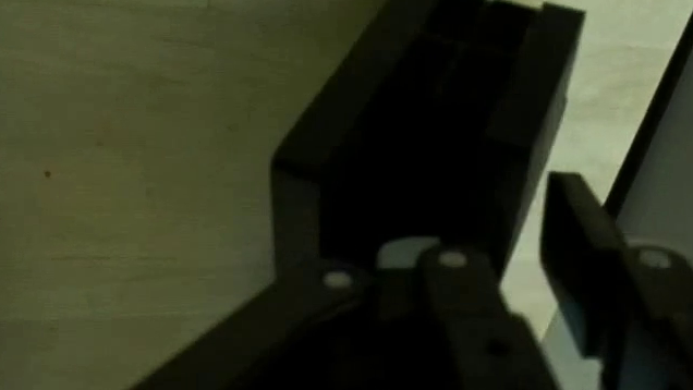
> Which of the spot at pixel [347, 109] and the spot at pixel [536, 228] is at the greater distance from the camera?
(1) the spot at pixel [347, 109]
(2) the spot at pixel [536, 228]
(2)
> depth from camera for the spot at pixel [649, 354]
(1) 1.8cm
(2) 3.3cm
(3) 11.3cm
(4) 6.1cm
(3)
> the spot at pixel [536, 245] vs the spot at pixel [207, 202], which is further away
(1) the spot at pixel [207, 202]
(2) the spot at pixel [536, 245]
(2)
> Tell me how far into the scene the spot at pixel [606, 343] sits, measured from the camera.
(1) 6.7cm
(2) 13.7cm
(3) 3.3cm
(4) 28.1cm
(2)
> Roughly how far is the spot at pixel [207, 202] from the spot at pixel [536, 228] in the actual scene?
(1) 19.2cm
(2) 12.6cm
(2)
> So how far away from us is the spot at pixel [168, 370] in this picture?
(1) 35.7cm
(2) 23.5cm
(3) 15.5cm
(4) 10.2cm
(4)
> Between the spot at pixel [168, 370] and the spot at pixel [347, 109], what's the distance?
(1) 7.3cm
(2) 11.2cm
(1)
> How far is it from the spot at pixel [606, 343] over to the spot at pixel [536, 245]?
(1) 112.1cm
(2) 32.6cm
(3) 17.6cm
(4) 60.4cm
(3)
